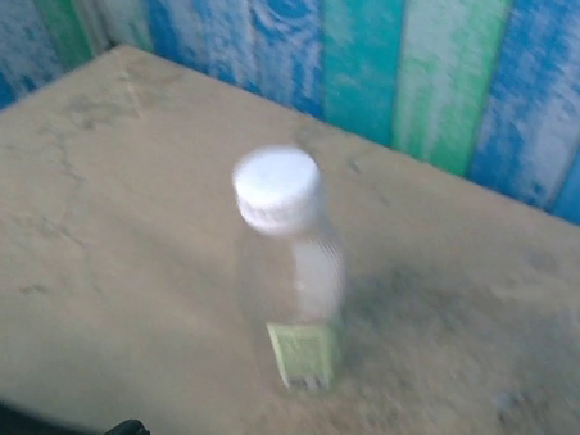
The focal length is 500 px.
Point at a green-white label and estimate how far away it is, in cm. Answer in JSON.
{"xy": [308, 353], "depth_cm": 30.2}
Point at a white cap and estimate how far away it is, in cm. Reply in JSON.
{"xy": [276, 180], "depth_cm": 22.9}
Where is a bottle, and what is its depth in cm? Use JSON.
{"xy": [290, 252], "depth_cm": 25.2}
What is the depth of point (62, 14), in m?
0.666
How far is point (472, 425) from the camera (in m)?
0.368
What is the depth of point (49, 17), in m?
0.655
